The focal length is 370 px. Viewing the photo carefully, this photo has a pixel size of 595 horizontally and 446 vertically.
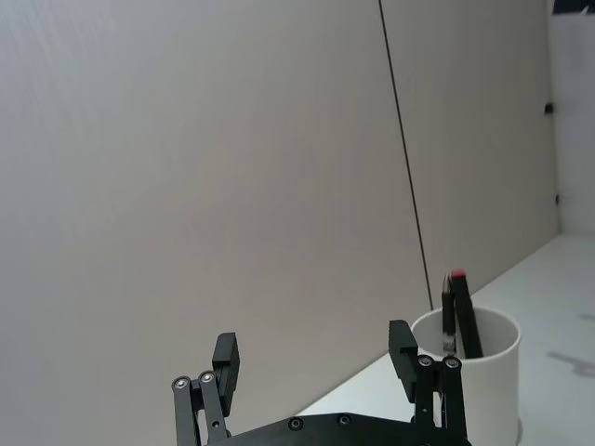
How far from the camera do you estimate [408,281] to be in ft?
1.718

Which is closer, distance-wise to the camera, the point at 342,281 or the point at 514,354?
the point at 514,354

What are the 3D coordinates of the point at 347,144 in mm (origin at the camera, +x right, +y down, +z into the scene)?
(58, -89, 445)

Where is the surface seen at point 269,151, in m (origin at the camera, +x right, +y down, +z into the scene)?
(-0.032, -0.069, 0.387)

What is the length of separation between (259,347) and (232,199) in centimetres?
16.3

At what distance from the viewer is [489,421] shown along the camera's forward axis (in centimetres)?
29.9

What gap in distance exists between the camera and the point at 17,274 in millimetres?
274

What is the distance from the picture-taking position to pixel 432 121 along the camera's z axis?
52.7 cm

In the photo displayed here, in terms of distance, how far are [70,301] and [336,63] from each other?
362mm

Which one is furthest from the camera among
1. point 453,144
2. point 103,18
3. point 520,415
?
point 453,144

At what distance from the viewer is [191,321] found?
352mm

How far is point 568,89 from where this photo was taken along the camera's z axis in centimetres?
67.3

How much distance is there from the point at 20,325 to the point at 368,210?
37.1 cm

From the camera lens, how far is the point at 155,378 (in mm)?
335

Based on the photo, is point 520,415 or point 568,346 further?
point 568,346

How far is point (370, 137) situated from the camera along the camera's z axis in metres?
0.465

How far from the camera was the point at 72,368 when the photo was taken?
0.298 metres

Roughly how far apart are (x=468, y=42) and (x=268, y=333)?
515mm

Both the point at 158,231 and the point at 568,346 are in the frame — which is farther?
the point at 568,346

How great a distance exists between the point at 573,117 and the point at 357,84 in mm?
505

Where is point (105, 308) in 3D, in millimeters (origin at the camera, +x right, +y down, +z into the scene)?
(-165, 78, 310)

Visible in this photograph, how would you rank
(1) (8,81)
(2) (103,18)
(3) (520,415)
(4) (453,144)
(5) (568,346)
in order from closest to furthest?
(1) (8,81)
(2) (103,18)
(3) (520,415)
(5) (568,346)
(4) (453,144)

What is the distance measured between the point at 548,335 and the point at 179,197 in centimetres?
47.3
